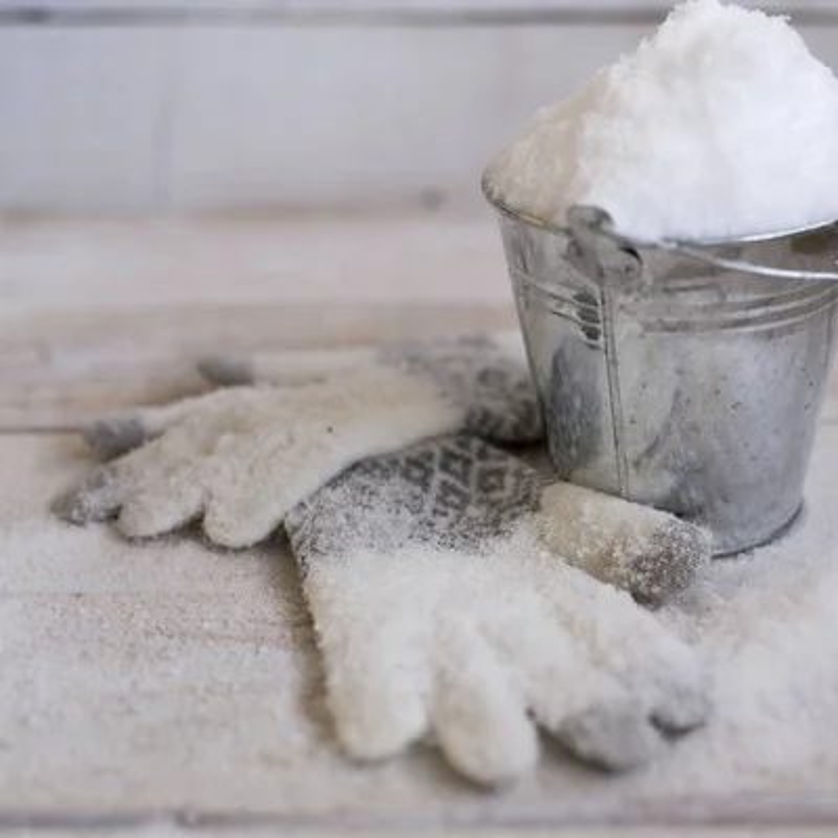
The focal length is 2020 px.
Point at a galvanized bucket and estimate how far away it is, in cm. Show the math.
Location: (686, 363)
Opposite edges: (484, 191), (811, 430)
Size in the image = sqrt((811 - 484)**2 + (430 - 191)**2) = 405 px
Physical size ~ 14.0 cm
Depth = focal length * physical size / size in the image = 2020 * 14.0 / 405 = 69.8 cm
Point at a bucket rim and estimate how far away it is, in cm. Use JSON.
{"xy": [698, 244], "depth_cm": 65.2}
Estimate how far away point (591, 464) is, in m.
0.723
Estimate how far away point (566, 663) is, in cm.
63.4
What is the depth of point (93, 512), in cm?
74.6
